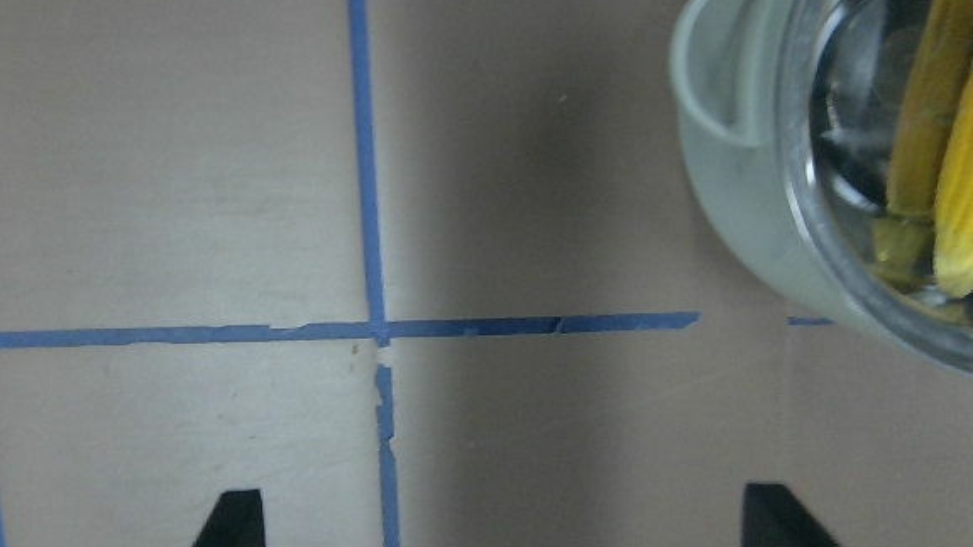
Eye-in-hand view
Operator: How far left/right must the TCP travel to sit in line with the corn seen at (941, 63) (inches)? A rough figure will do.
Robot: 9 right
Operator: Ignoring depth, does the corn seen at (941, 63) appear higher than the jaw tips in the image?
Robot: yes
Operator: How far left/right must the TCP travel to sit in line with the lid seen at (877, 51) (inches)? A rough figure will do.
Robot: 8 right
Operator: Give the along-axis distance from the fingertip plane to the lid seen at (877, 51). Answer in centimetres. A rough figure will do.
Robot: 24
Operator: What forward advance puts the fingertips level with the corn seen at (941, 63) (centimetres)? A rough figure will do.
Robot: 24
